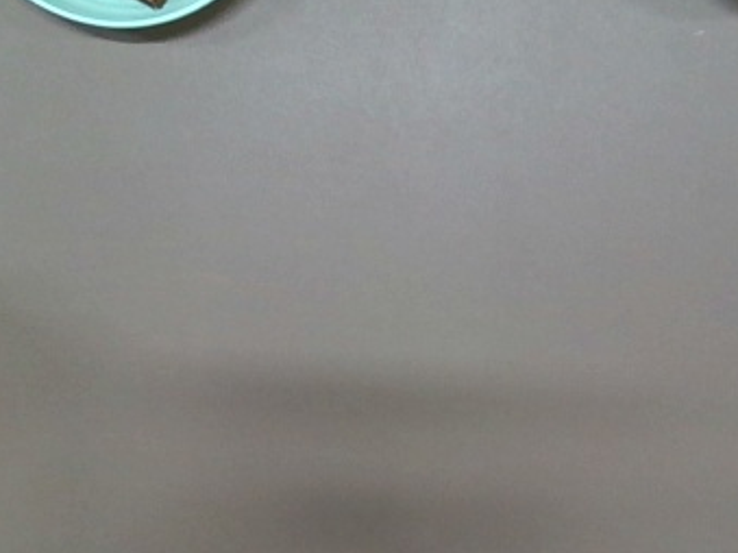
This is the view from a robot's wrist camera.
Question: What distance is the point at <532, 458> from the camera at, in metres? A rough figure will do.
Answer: 0.54 m

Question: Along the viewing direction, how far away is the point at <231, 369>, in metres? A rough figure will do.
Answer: 0.54 m

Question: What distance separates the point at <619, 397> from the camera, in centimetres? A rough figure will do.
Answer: 53 cm

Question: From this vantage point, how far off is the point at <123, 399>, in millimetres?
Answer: 552 mm

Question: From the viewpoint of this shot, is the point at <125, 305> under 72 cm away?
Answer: yes

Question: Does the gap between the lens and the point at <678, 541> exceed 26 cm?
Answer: yes

